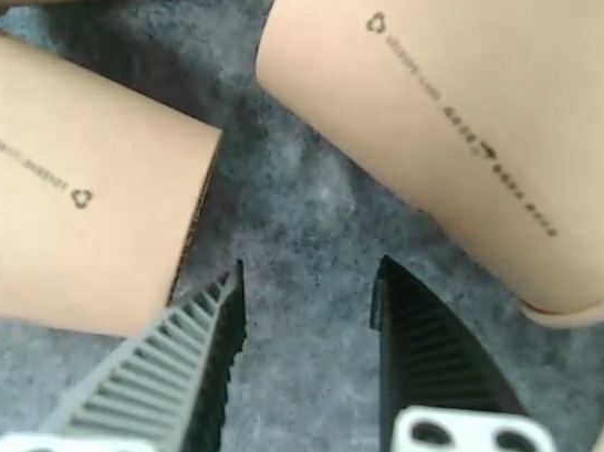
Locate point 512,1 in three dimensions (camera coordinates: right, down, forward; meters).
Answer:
(0.036, -0.038, 0.085)

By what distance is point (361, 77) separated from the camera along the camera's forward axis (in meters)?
0.094

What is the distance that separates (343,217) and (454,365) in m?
0.067

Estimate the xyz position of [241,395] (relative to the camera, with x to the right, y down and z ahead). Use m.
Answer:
(-0.018, 0.051, 0.152)

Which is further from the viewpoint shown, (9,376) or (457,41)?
(9,376)

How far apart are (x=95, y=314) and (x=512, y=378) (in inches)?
4.78

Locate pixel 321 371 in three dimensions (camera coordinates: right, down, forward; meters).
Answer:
(0.006, 0.044, 0.152)

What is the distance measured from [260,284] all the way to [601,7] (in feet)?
0.353

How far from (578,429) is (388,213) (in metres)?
0.088

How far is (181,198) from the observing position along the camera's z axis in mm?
96

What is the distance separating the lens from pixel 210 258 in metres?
0.151

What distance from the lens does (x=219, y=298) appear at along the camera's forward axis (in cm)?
10.9

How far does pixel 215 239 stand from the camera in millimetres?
151

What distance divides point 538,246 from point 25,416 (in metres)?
0.148

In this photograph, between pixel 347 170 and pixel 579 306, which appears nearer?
pixel 579 306

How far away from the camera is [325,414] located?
15.2 cm

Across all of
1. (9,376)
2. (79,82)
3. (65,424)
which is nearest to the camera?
(65,424)

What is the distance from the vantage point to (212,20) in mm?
149

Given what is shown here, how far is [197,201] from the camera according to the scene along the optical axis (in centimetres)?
9.9

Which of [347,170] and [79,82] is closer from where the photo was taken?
[79,82]

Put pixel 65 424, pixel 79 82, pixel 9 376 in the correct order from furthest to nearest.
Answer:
pixel 9 376, pixel 79 82, pixel 65 424

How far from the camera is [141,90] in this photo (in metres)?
0.149

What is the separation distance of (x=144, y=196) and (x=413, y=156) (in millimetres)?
52
